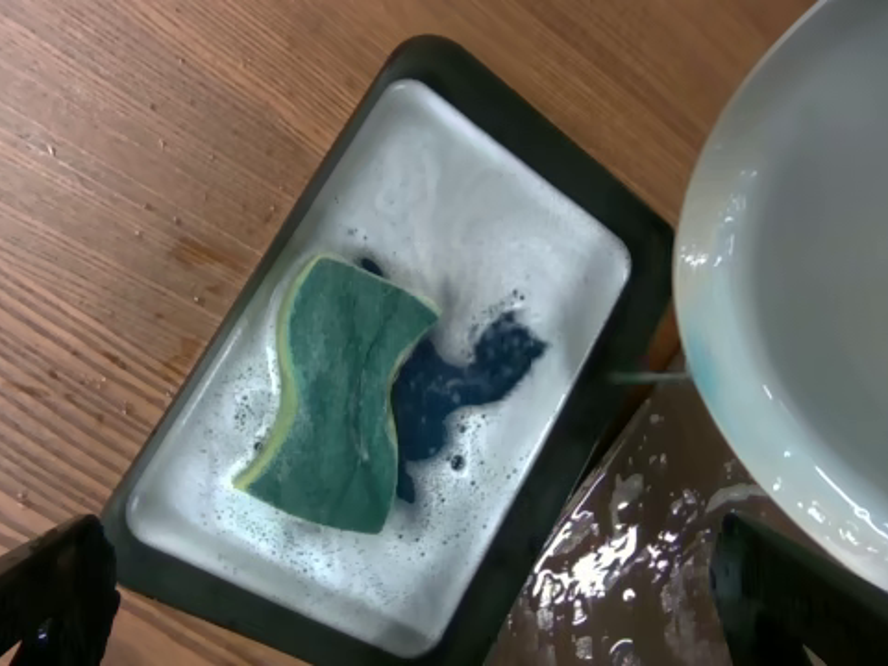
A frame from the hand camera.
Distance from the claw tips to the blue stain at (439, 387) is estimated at 22 centimeters.
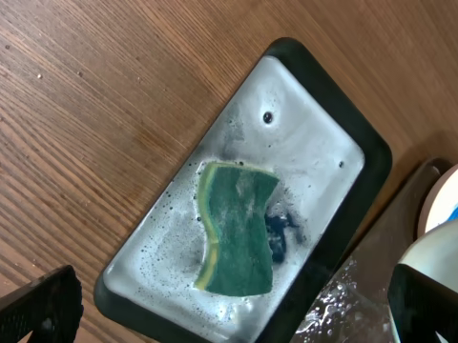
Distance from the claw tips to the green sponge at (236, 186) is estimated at 17 centimeters.
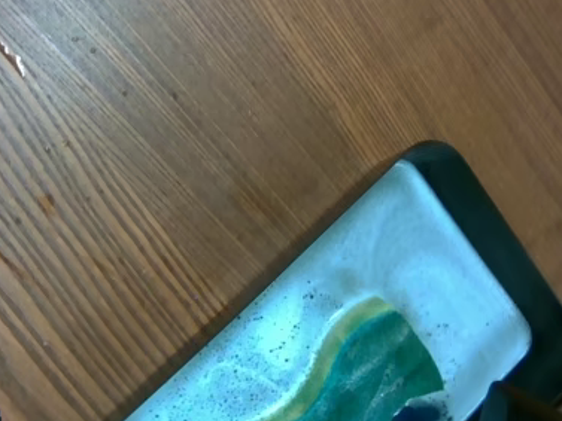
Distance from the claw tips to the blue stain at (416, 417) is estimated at 25 centimeters.
